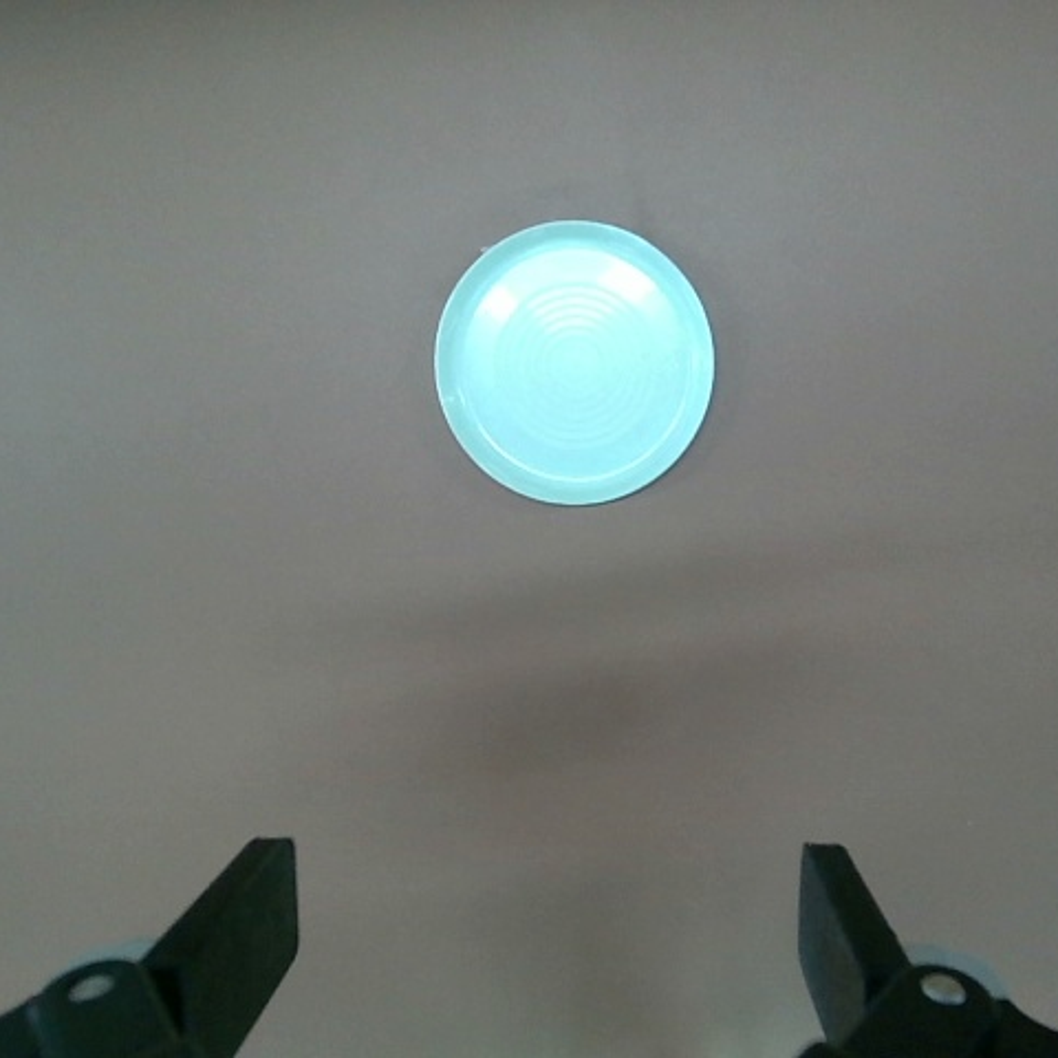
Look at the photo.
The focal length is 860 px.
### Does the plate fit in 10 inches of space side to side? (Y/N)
Y

